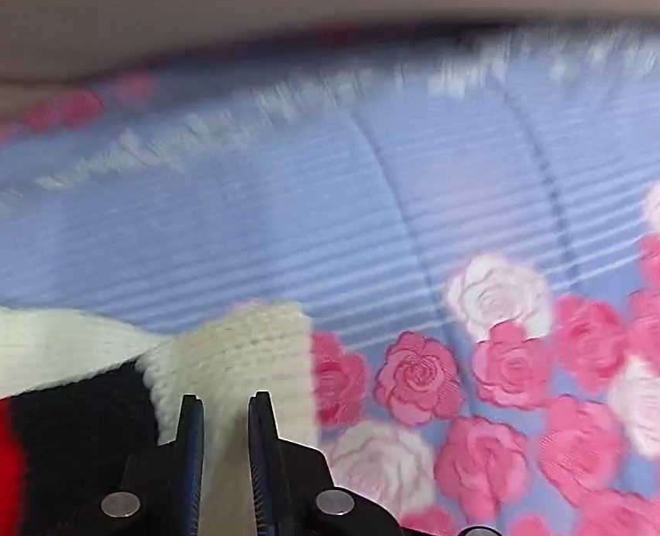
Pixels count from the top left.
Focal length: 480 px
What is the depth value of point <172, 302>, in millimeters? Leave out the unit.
191
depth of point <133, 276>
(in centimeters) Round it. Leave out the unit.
20
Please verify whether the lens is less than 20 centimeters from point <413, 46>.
No.
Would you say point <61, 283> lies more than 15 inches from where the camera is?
No.
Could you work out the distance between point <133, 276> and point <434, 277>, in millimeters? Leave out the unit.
128
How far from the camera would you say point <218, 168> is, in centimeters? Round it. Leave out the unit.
23
